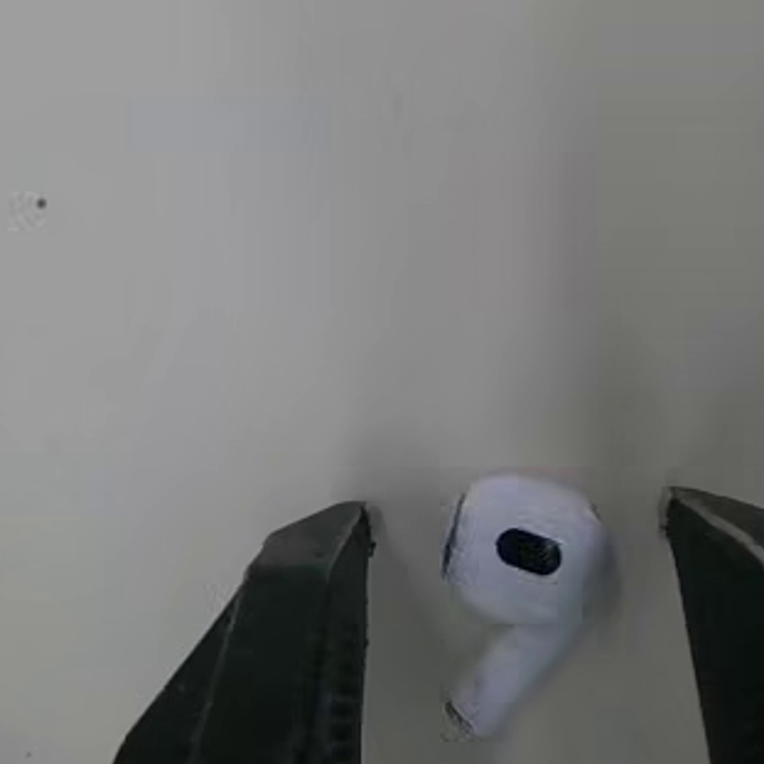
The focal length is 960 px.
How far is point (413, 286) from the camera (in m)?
0.097
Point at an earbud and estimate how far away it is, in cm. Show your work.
Position in the image: (514, 576)
Edge pixels: (525, 477), (525, 698)
Apparent size = 698 - 477 = 221 px
Real size ≈ 2.4 cm
Distance = focal length · real size / apparent size = 960 · 2.4 / 221 = 10.4 cm
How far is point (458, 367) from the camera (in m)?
0.099
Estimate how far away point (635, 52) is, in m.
0.091
